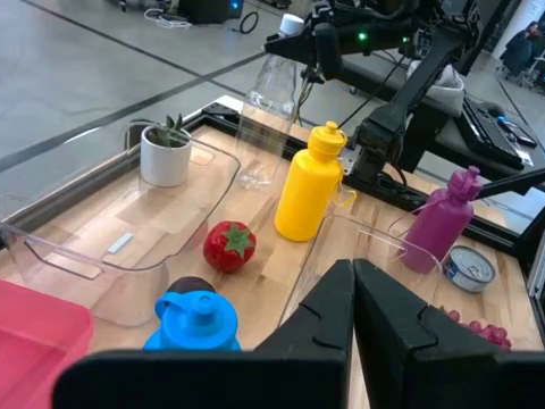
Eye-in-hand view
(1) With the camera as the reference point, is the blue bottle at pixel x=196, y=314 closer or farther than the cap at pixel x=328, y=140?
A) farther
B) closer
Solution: B) closer
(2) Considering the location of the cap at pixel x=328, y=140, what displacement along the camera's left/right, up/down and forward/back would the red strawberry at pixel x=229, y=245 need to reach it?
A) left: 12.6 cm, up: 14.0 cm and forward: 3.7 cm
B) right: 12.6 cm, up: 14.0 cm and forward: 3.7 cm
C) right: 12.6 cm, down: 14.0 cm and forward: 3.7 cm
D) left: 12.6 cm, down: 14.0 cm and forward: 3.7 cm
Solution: B) right: 12.6 cm, up: 14.0 cm and forward: 3.7 cm
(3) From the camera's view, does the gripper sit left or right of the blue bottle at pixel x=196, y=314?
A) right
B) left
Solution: A) right
